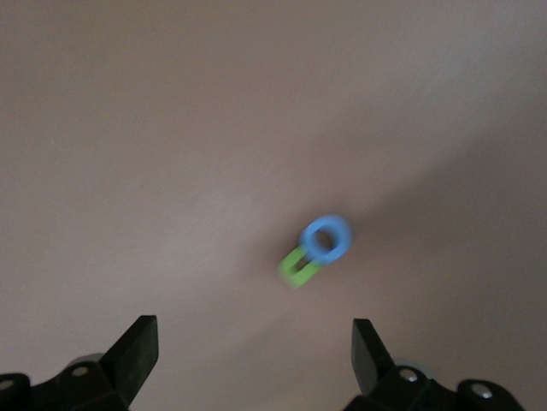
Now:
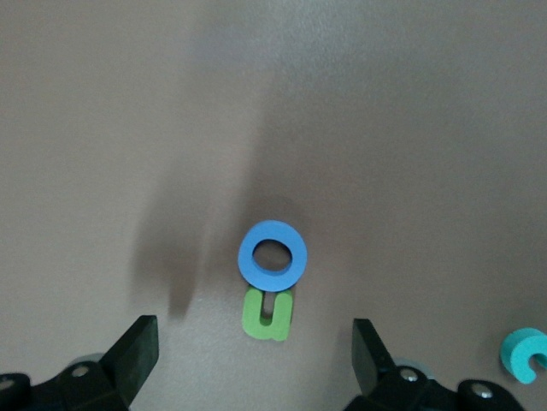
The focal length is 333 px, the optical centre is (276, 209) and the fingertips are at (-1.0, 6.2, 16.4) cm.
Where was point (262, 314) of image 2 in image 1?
[295, 266]
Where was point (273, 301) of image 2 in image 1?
[306, 263]
